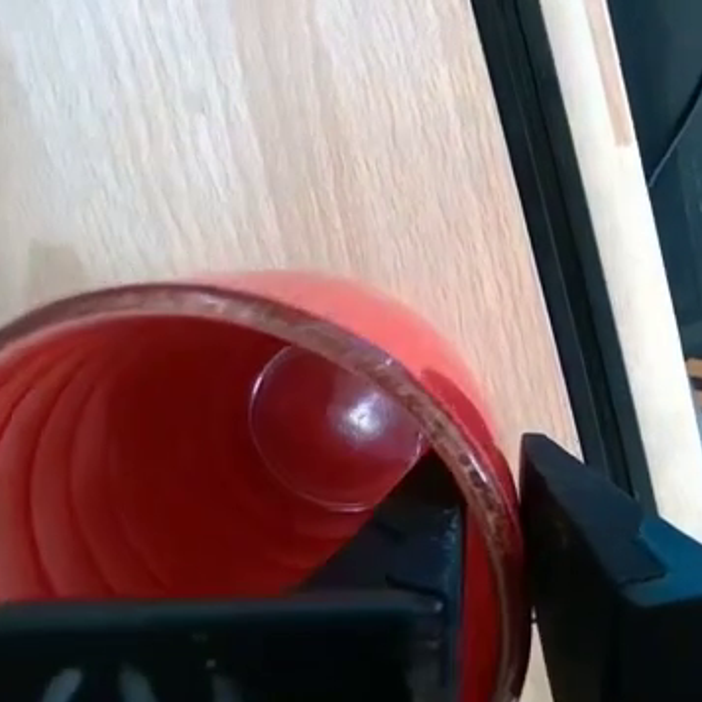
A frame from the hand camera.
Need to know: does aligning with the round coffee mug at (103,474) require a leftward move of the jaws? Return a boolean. true
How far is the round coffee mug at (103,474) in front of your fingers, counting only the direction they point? 0.5 inches
